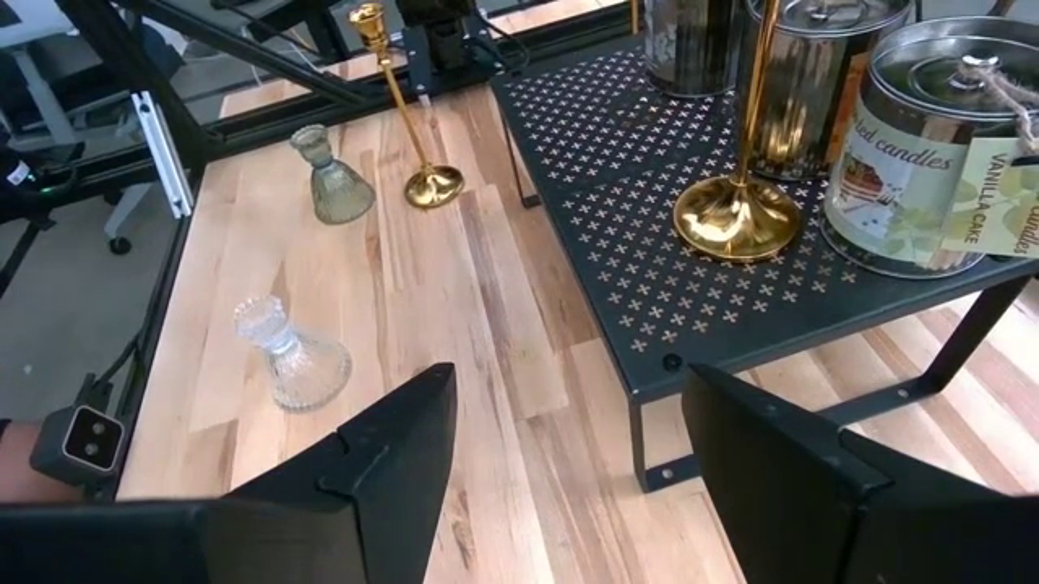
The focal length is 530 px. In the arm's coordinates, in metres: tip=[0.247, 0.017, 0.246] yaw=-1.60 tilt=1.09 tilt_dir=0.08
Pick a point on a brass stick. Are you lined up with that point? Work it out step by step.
Brass stick: pixel (770, 25)
Spot straight below the gripper: below the image
Gap right in the image: about 0.088 m
Gap up in the image: about 0.169 m
Image right, in the arm's axes = (cos(yaw), sin(yaw)) = (cos(-1.60), sin(-1.60)) = (-0.029, -1.000)
Image up, in the arm's axes = (-sin(yaw), cos(yaw)) = (1.000, -0.029)
Move = gap right * image right + gap up * image up = 0.088 * (-0.029, -1.000) + 0.169 * (1.000, -0.029) = (0.166, -0.093) m
New position = tip + move = (0.247, 0.017) + (0.166, -0.093) = (0.413, -0.076) m
Distance to move = sqrt(0.166^2 + (-0.093)^2) = 0.190 m
Lined up (within 0.02 m)? 0.190 >= 0.02, so no
